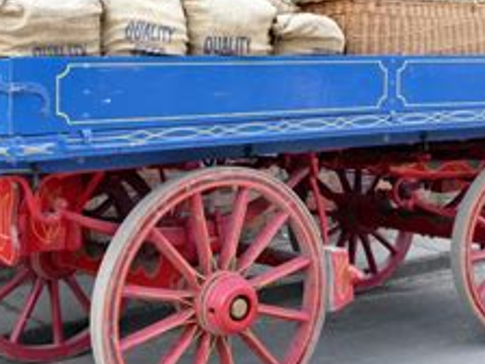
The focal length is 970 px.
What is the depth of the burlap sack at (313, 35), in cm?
402.0
